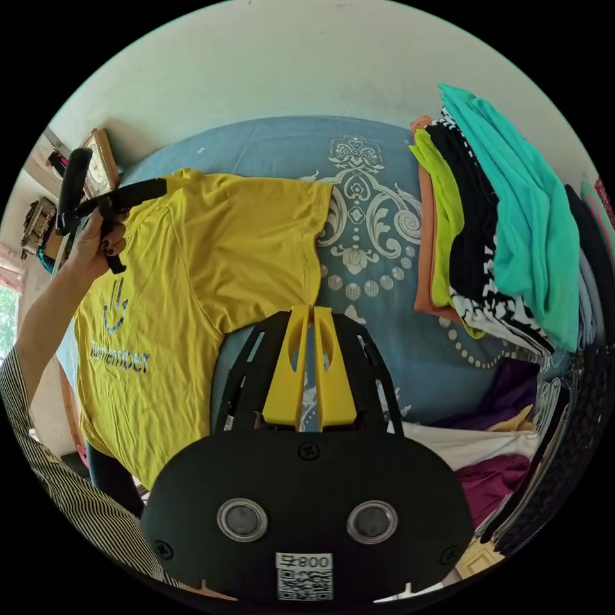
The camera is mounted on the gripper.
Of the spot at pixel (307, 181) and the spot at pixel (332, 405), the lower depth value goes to the spot at pixel (332, 405).
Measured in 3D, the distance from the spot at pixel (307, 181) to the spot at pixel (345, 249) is 0.150 m.
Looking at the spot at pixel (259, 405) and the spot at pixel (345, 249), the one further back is the spot at pixel (345, 249).
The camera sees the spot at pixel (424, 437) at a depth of 0.155 m.
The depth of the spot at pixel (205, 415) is 0.218 m.
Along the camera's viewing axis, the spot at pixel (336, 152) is 0.270 m out.
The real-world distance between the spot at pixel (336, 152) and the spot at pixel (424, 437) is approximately 0.483 m.
